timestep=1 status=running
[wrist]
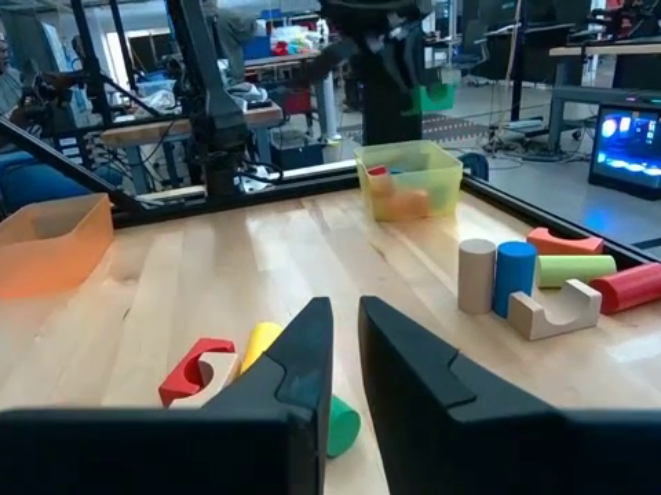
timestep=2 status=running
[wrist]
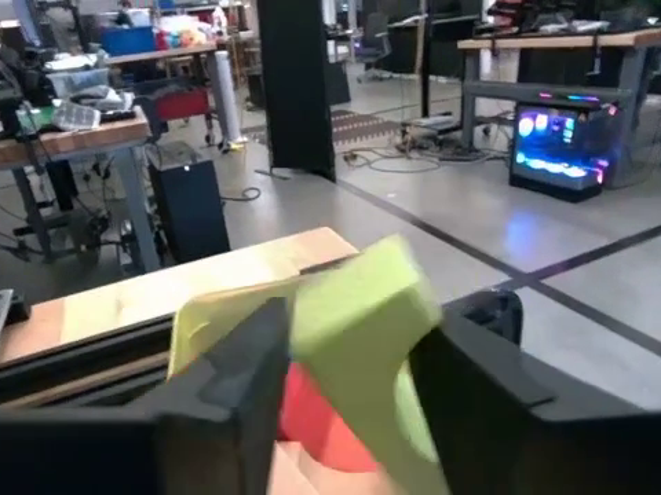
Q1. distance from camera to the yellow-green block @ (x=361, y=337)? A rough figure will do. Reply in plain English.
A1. In camera coordinates, the yellow-green block @ (x=361, y=337) has a depth of 0.08 meters.

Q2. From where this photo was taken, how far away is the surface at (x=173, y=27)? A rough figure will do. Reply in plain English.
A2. The surface at (x=173, y=27) appears at a camera distance of 3.57 meters.

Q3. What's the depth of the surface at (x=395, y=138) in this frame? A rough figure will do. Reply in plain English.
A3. Seen from the camera, the surface at (x=395, y=138) lies at a depth of 3.97 meters.

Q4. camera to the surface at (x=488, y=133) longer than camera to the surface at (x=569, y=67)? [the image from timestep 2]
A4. yes

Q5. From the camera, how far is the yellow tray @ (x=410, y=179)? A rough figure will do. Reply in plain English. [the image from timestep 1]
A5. From where the picture was taken, the yellow tray @ (x=410, y=179) is about 0.59 meters away.

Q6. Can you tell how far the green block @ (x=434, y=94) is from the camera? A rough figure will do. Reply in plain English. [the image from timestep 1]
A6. The green block @ (x=434, y=94) has a depth from the camera of 0.51 meters.

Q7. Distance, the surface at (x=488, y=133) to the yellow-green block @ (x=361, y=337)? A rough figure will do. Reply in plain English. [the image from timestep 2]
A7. In the real scene, the surface at (x=488, y=133) and the yellow-green block @ (x=361, y=337) are separated by 3.94 meters, point to point.

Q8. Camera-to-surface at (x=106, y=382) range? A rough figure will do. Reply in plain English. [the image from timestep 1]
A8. The surface at (x=106, y=382) has a depth from the camera of 0.36 meters.

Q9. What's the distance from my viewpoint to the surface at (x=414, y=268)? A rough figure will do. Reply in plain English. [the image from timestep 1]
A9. From where the picture was taken, the surface at (x=414, y=268) is about 0.49 meters away.

